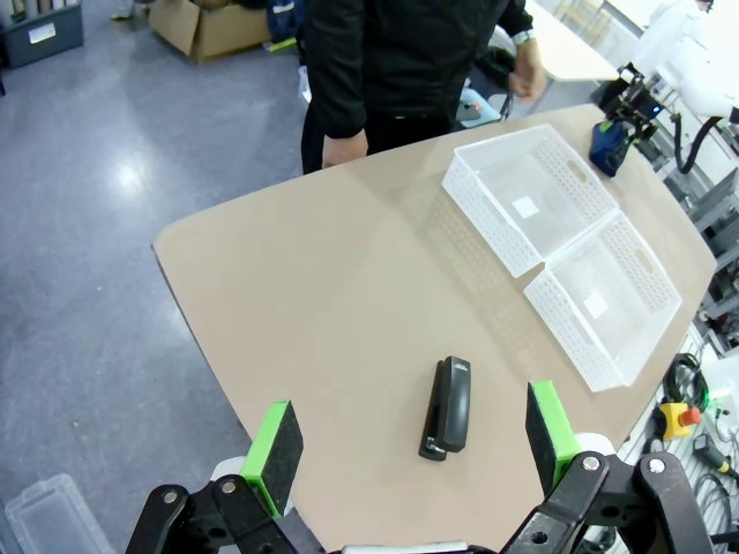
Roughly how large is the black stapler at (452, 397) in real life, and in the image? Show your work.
Physical size ≈ 12.1 cm
Edges: (439, 461), (460, 359)
Apparent size = √((460 - 439)² + (461 - 359)²) = 104 px
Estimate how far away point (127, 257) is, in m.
1.328
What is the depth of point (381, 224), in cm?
58.1
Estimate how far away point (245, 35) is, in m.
1.925
